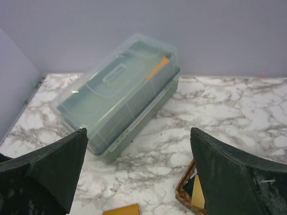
### sideways offset the cards at (x=197, y=192) vs gripper
Give it in centimeters.
15.6 cm to the right

### How far must the end effector move forward until its tips are level with the cards at (x=197, y=192)? Give it in centimeters.
around 5.6 cm

